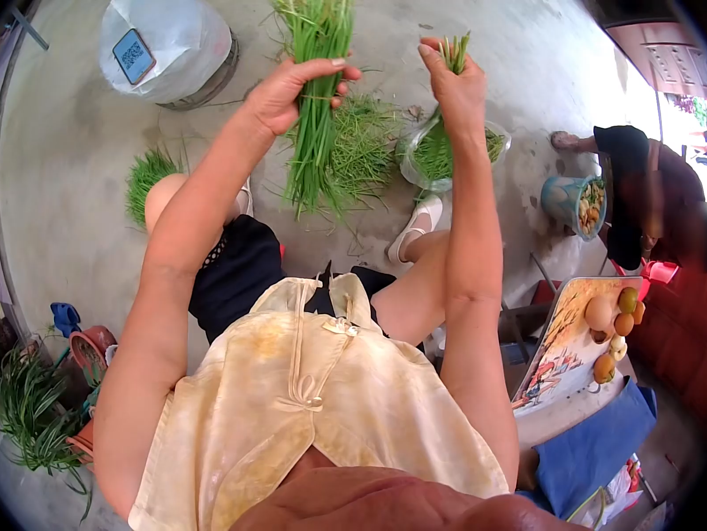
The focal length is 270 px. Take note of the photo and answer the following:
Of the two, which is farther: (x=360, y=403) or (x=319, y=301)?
(x=319, y=301)

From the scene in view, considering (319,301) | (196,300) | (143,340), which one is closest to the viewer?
(143,340)

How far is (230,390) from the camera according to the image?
18.3cm

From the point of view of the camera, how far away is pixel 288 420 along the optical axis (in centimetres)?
19.3

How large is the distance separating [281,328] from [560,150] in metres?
1.178

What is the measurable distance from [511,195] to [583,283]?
0.573m

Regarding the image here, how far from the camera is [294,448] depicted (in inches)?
6.49

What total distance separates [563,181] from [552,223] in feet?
0.832

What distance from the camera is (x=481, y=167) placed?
271 mm

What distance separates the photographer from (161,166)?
65.2 centimetres

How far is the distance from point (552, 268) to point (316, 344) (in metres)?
1.189

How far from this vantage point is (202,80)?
488 mm

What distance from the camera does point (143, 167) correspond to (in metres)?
0.634

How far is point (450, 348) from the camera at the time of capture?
312 mm

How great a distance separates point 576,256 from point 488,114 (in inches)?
32.13

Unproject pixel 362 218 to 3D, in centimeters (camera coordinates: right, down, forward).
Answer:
(2.9, -14.5, 83.1)

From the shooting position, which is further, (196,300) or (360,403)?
(196,300)

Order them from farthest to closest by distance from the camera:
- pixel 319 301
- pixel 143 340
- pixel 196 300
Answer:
pixel 319 301 > pixel 196 300 > pixel 143 340

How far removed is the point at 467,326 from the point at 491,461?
17.7 centimetres

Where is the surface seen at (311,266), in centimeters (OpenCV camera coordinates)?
(-13.1, 0.2, 85.3)

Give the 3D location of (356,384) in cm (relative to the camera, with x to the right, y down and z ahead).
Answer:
(0.4, 11.2, 23.9)

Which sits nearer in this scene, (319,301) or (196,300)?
(196,300)

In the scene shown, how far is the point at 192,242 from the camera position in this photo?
0.940 ft
